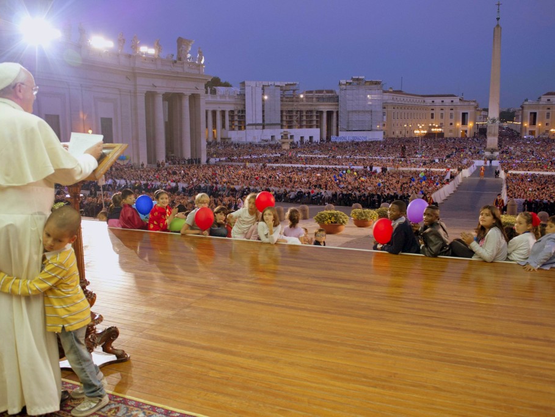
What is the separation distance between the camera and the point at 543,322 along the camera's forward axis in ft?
14.5

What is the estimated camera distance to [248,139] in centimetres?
7281

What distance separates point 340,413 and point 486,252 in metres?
4.19

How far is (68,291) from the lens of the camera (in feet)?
9.42

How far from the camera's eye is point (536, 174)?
28.6 metres

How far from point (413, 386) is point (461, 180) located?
3090cm

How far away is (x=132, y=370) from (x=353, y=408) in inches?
61.7

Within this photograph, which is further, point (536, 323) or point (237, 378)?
point (536, 323)

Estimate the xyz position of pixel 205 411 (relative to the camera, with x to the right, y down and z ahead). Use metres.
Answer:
(-0.43, 1.20, 2.98)

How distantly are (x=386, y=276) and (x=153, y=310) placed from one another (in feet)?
8.93

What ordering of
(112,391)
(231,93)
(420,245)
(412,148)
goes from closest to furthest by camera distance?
1. (112,391)
2. (420,245)
3. (412,148)
4. (231,93)

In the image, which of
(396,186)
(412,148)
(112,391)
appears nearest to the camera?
(112,391)

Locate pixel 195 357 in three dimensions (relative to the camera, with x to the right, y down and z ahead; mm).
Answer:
(-605, 1095, 3672)

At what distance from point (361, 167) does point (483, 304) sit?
3359cm

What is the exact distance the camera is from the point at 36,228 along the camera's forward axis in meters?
2.77

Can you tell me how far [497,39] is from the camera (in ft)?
160

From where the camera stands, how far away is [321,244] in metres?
8.82

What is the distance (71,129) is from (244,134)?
141ft

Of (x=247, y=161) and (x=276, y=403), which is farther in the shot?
(x=247, y=161)

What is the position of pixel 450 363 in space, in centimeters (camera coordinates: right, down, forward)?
(123, 110, 359)

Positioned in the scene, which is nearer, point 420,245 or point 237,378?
point 237,378

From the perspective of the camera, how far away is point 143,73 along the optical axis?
3624cm

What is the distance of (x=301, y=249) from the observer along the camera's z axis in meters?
7.38
